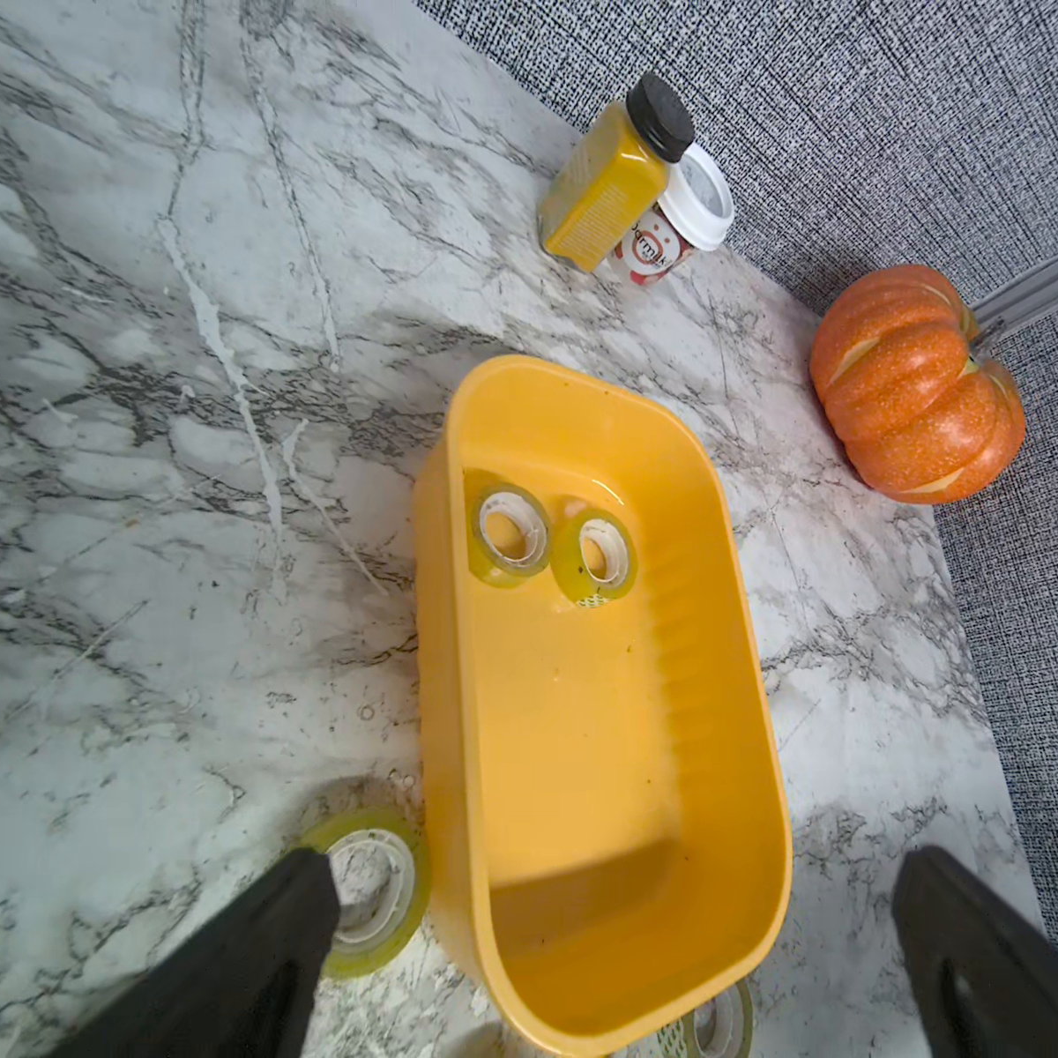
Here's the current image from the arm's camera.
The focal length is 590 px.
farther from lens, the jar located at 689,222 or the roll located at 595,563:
the jar
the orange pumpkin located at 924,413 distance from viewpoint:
49 centimeters
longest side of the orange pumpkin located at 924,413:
20 centimeters
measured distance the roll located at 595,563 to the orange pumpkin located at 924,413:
34 centimeters
